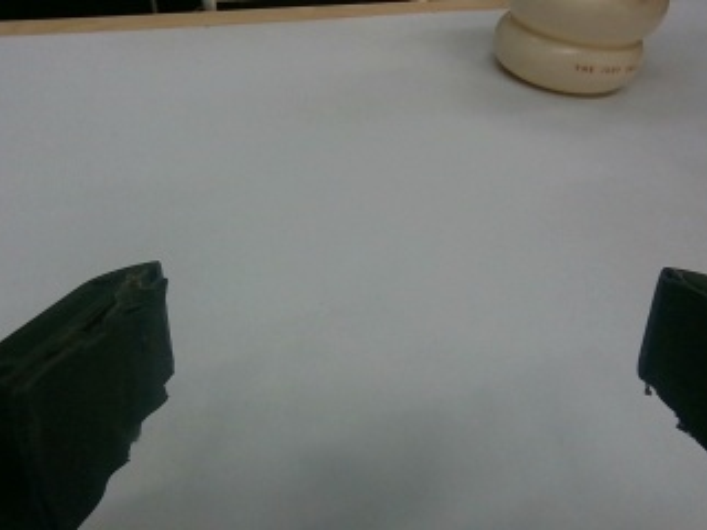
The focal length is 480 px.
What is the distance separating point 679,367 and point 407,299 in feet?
0.36

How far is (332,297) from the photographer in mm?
183

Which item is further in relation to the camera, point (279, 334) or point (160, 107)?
point (160, 107)

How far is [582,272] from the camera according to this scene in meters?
0.20

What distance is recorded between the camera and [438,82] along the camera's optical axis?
1.068 ft

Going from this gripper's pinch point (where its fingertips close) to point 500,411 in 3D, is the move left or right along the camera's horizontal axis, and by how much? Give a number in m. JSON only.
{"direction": "right", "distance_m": 0.036}

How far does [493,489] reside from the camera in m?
0.14

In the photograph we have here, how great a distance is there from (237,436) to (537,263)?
138mm

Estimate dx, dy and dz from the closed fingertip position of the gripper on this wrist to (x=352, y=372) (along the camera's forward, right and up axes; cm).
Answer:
(4.7, -1.2, -2.8)

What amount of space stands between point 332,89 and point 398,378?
21.2 centimetres

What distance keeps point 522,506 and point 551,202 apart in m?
0.15

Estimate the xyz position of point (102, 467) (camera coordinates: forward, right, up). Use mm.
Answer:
(69, -36, -29)

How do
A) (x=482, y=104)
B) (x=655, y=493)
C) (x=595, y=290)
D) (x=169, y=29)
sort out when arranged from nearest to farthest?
(x=655, y=493), (x=595, y=290), (x=482, y=104), (x=169, y=29)

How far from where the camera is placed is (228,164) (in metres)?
0.24

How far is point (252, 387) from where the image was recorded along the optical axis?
6.06 inches

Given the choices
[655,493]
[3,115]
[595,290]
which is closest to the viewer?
[655,493]

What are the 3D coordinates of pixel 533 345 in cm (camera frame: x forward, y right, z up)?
(17.2, 6.5, -2.9)

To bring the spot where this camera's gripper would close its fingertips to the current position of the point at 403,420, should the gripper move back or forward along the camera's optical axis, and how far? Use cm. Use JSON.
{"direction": "forward", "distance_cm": 3.5}

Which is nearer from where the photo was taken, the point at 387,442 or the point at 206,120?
the point at 387,442

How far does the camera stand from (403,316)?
0.584 ft

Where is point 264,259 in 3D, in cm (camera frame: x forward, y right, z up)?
(19.5, -3.6, 0.2)

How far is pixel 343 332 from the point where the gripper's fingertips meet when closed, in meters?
0.06

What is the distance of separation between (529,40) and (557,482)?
0.28m

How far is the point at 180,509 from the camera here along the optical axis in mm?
127

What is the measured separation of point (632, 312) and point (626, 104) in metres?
0.20

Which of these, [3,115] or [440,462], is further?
[3,115]

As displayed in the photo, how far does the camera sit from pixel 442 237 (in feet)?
0.69
